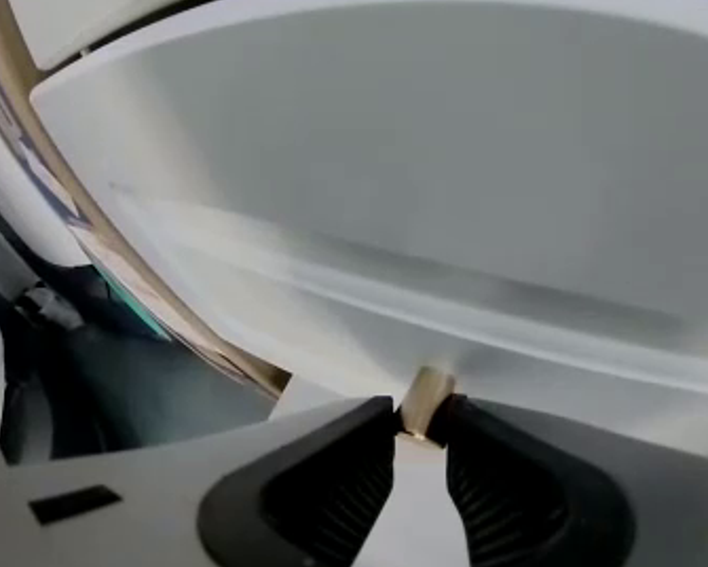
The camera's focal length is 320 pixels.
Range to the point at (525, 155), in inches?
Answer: The point at (525, 155) has a depth from the camera of 1.6 inches.
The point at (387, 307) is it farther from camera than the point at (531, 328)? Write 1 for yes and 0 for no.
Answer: 1
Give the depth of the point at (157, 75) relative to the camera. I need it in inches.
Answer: In this image, the depth of the point at (157, 75) is roughly 2.7 inches.
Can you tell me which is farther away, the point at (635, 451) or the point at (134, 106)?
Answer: Of the point at (635, 451) and the point at (134, 106), the more remote from the camera is the point at (134, 106).
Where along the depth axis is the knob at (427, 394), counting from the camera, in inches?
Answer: From the viewpoint of this photo, the knob at (427, 394) is 4.4 inches away.
